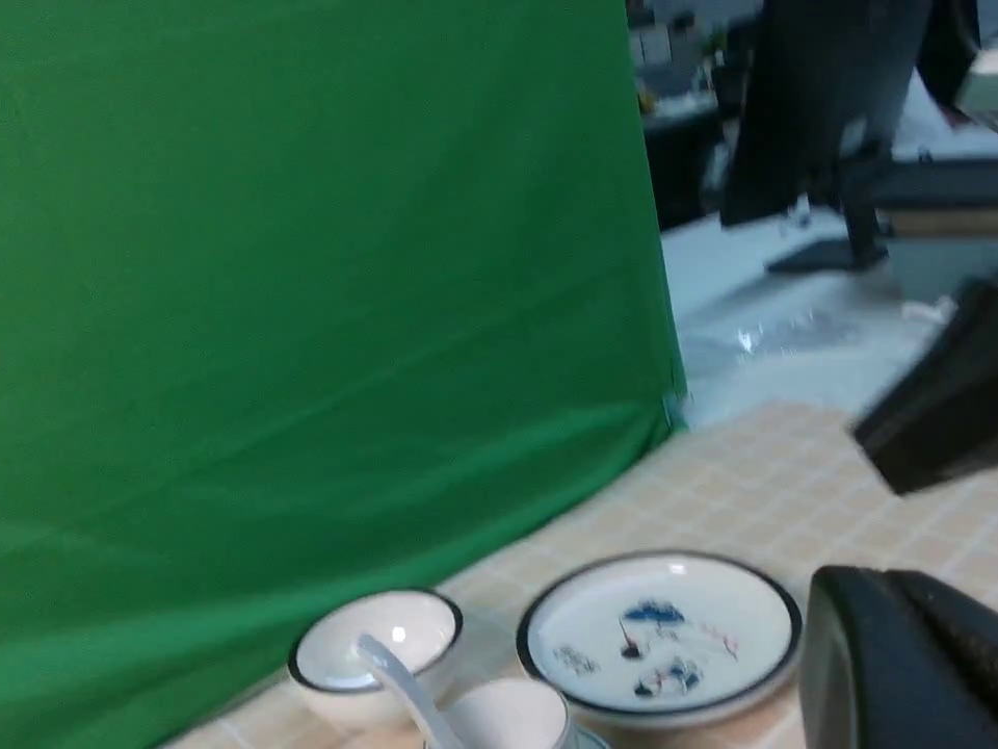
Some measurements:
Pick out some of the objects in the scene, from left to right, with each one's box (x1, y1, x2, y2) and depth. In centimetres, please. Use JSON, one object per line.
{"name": "white bowl", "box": [287, 590, 464, 730], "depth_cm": 63.5}
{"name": "white plate", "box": [517, 551, 802, 729], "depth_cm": 64.8}

